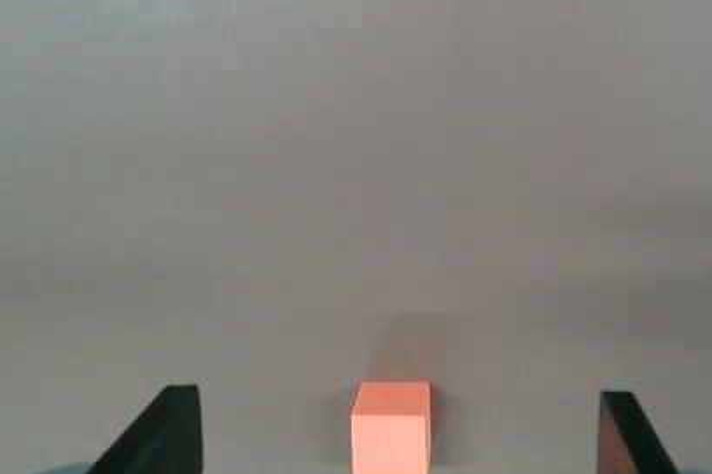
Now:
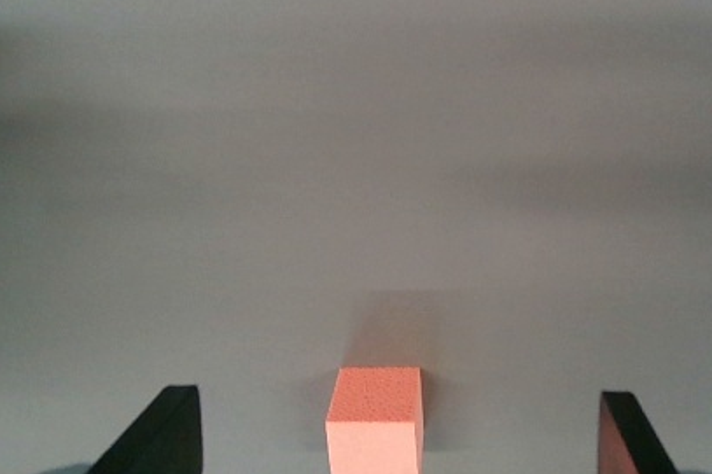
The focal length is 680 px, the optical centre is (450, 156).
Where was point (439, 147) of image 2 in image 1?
[448, 190]
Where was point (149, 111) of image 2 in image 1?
[228, 157]
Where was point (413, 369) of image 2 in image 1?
[424, 383]
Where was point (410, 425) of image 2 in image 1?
[419, 420]
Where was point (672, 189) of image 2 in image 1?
[630, 226]
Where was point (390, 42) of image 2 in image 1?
[413, 108]
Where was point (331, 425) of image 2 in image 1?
[354, 419]
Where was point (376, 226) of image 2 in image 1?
[397, 254]
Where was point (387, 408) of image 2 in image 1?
[398, 406]
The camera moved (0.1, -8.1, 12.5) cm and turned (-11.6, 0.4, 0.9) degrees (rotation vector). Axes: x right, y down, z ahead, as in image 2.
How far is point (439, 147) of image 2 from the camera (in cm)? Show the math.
Match in image 1: (448, 190)
Lens distortion: small
Without the rotation = (448, 190) rotated by (11.6, -0.4, -0.9) degrees = (443, 52)
Parallax in y = 52 - 147 = -95 px
Pixels from centre = 52 - 156 = -104 px
Depth = (focal length × move down - pixels from centre × move ahead) / parallax = (680 × (-8.1) - (-104) × 12.5) / (-95) = (-5508 - (-1300)) / (-95) = -4208 / (-95) = 44.3 cm
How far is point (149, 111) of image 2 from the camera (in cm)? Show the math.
Match in image 1: (228, 157)
Lens distortion: small
Without the rotation = (228, 157) rotated by (11.6, -0.4, -0.9) degrees = (217, 21)
Parallax in y = 21 - 111 = -90 px
Pixels from centre = 21 - 156 = -135 px
Depth = (focal length × move down - pixels from centre × move ahead) / parallax = (680 × (-8.1) - (-135) × 12.5) / (-90) = (-5508 - (-1687.5)) / (-90) = -3820.5 / (-90) = 42.5 cm
